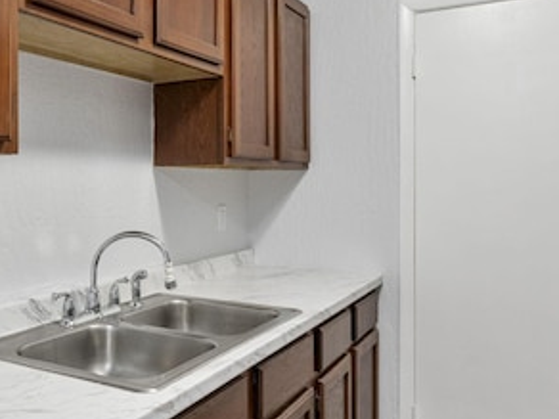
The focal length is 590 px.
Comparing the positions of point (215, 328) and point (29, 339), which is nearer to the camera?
point (29, 339)

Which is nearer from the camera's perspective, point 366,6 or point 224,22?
point 224,22

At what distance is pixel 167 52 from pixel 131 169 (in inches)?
22.5

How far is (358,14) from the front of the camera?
104 inches

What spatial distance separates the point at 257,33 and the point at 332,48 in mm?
582

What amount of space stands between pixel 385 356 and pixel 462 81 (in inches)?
46.4

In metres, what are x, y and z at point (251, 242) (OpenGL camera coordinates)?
(-0.15, -0.16, -2.91)

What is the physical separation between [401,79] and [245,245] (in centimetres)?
103

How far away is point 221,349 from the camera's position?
1413 mm

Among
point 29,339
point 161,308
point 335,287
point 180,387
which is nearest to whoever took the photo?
point 180,387

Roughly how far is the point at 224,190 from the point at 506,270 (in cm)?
118

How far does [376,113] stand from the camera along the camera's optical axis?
263 centimetres

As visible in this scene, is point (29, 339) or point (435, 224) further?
point (435, 224)

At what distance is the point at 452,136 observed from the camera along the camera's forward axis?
2.50m

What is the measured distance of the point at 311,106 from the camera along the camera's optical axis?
8.99 ft

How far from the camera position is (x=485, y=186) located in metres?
2.46

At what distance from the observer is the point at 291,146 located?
253 cm

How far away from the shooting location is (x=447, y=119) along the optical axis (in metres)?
2.51

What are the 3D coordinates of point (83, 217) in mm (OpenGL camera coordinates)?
(-641, -25, -1847)

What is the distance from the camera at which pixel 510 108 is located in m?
2.42

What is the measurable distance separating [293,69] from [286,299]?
102 cm

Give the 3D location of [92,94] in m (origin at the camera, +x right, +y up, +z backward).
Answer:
(-0.62, 0.38, -1.86)

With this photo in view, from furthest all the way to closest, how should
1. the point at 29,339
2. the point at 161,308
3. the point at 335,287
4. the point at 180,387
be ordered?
the point at 335,287
the point at 161,308
the point at 29,339
the point at 180,387
